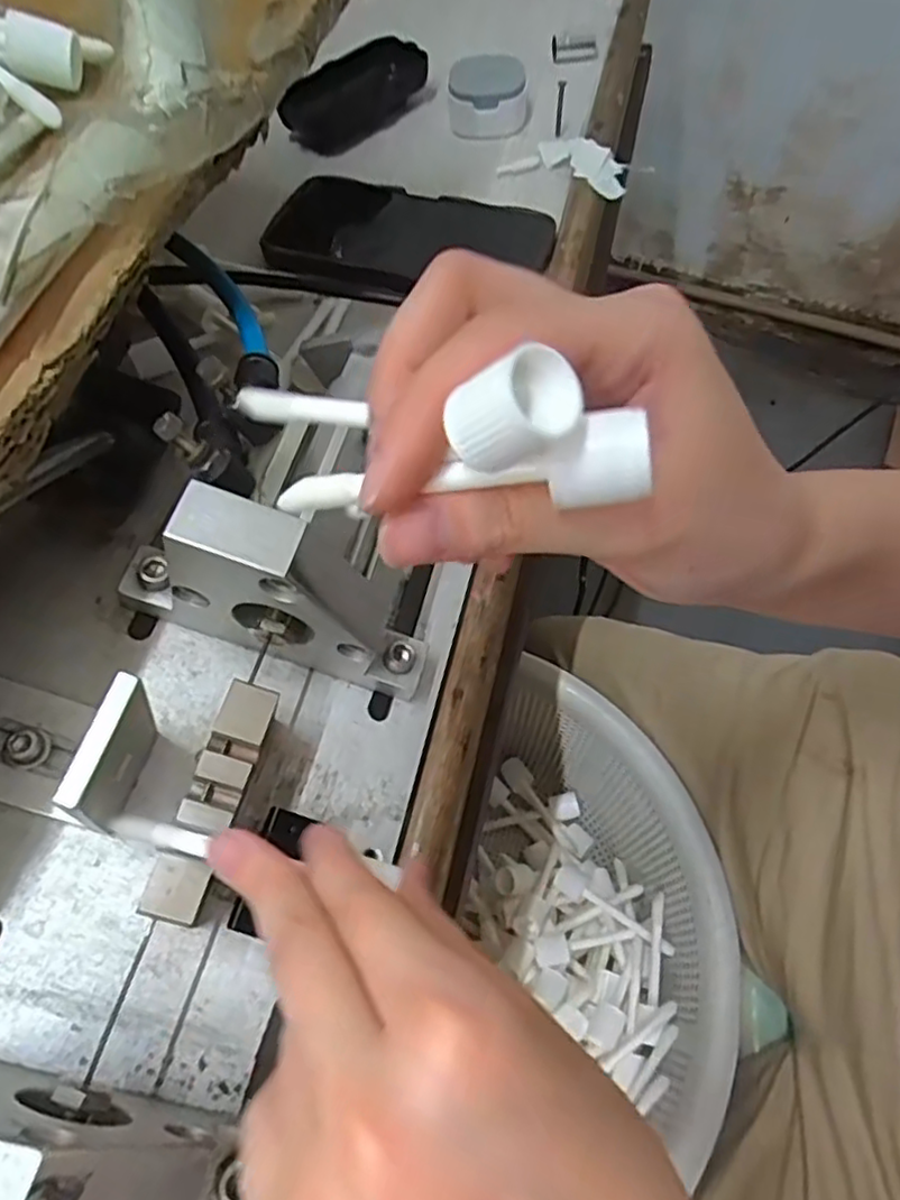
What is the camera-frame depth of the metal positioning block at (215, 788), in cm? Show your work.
Edges: (257, 686), (163, 920)
True size across the line of sight ~ 7.5 cm
Apparent size = sqrt((257 - 163)**2 + (920 - 686)**2) = 252 px
Focal length ~ 710 px
Depth = focal length * true size / apparent size = 710 * 7.5 / 252 = 21.1 cm
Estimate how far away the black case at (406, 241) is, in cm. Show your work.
Edges: (270, 220), (546, 267)
True size across the line of sight ~ 16.8 cm
Apparent size = sqrt((546 - 270)**2 + (267 - 220)**2) = 280 px
Depth = focal length * true size / apparent size = 710 * 16.8 / 280 = 42.6 cm
